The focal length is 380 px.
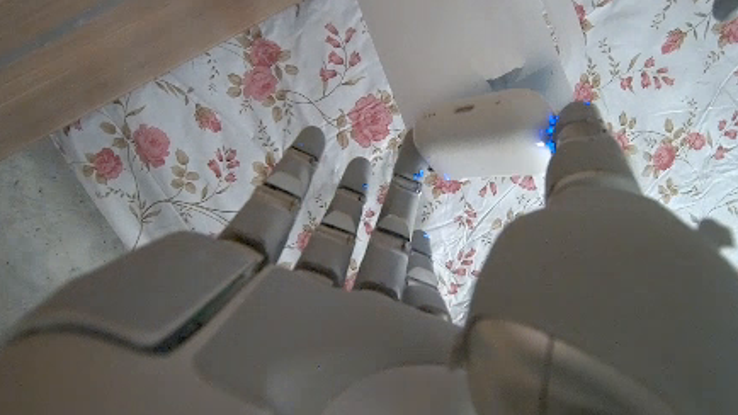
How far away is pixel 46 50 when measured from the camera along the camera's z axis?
1.374 feet

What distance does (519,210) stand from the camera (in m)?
0.734

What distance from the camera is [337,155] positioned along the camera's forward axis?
710mm

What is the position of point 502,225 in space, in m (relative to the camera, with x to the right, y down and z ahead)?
(0.273, 0.033, 0.741)

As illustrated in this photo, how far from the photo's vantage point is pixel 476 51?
295mm

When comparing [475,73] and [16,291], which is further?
[16,291]

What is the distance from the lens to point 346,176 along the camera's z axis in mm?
183

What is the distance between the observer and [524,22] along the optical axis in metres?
0.296

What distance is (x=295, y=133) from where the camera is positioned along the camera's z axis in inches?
27.66

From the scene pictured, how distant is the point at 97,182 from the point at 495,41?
2.377 ft

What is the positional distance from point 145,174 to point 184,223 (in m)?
0.101

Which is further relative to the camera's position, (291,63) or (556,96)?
(291,63)

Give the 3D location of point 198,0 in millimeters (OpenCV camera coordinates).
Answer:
(-196, -223, 464)

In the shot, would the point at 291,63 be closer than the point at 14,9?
No

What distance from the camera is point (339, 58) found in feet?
2.181

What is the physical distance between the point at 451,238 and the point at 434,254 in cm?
4.4

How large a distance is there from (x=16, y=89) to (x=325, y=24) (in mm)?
404

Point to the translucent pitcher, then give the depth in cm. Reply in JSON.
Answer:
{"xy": [429, 2], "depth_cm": 29.7}
